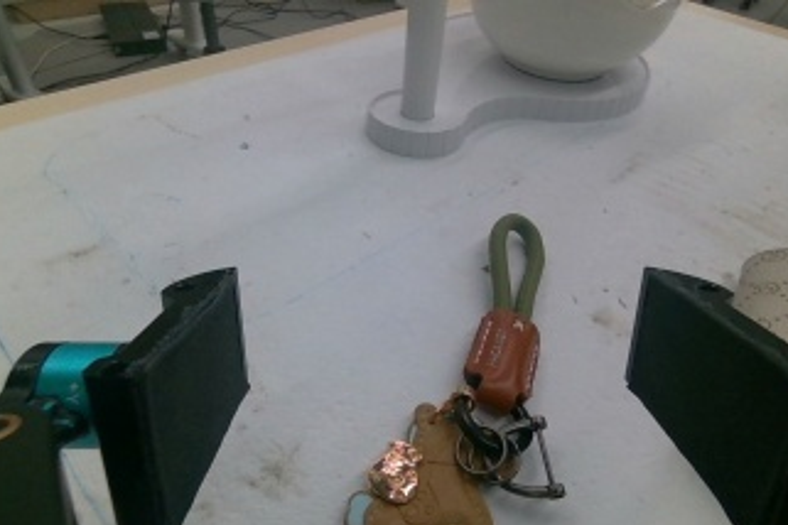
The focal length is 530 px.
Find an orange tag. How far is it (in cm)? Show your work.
Pixel: (499, 366)
Edge pixels: (473, 350), (533, 371)
Size in pixels = √((533 - 473)² + (371 - 350)²) = 64 px
Real size ≈ 2.2 cm
Distance = focal length × real size / size in pixels = 530 × 2.2 / 64 = 18.2 cm
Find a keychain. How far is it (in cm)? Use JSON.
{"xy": [421, 509], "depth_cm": 15.3}
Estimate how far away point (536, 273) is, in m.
0.230
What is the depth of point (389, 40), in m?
0.430
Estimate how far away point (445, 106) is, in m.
0.316
